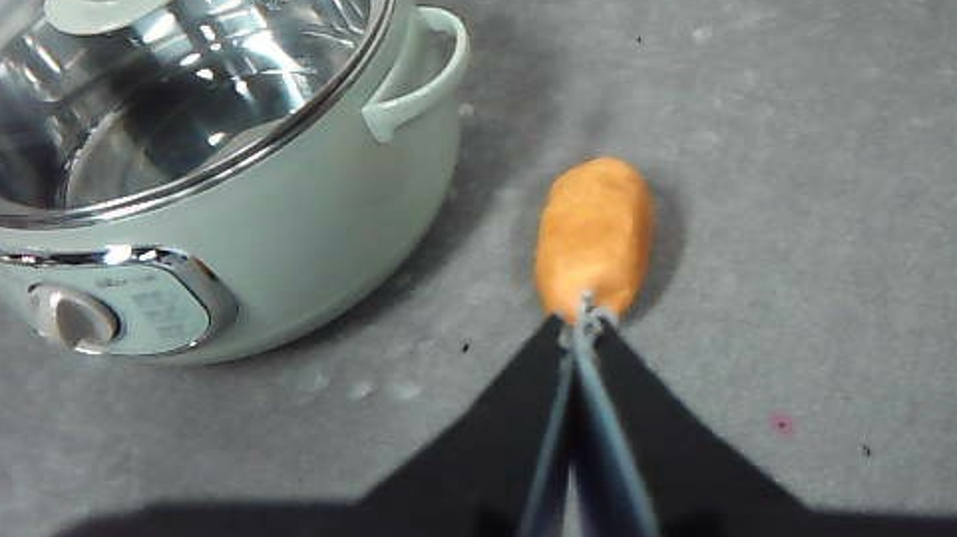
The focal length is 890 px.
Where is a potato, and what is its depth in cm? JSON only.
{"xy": [593, 237], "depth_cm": 42.0}
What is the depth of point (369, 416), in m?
0.434
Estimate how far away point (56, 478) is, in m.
0.436
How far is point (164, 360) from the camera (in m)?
0.435
